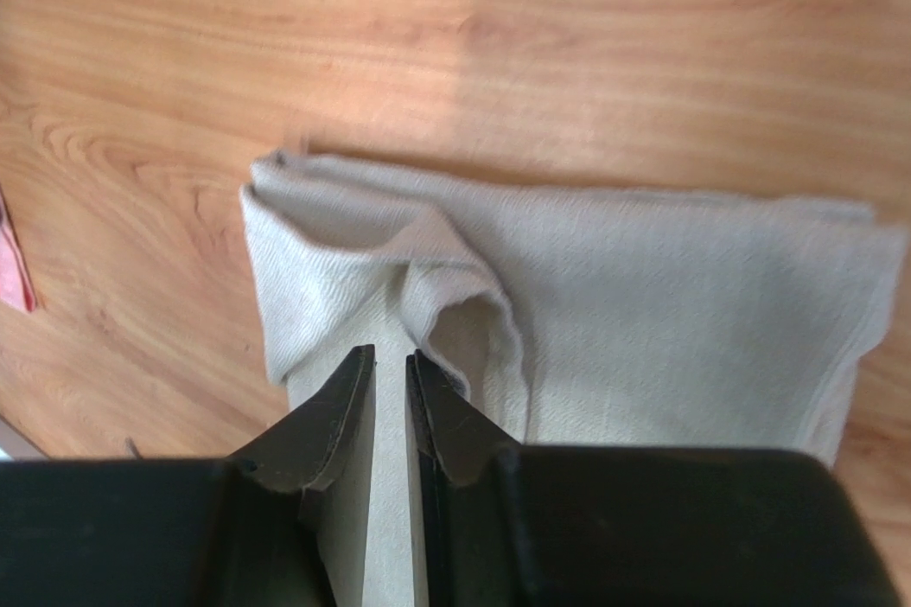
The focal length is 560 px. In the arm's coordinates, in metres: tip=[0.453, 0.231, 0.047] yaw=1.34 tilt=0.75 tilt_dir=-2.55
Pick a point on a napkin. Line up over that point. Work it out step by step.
Napkin: at (648, 283)
Spot straight below the gripper: (439, 320)
Error right in the image ≈ 0.057 m
Error up in the image ≈ 0.028 m
Image right, in the arm's axes = (cos(yaw), sin(yaw)) = (cos(1.34), sin(1.34)) = (0.229, 0.973)
Image up, in the arm's axes = (-sin(yaw), cos(yaw)) = (-0.973, 0.229)
Move = error right × image right + error up × image up = 0.057 × (0.229, 0.973) + 0.028 × (-0.973, 0.229) = (-0.014, 0.062) m
Goal = tip + move = (0.453, 0.231) + (-0.014, 0.062) = (0.439, 0.293) m
Length of the move = √((-0.014)² + 0.062²) = 0.064 m
Lined up to begin with (within 0.02 m)? 0.064 ≥ 0.02, so no
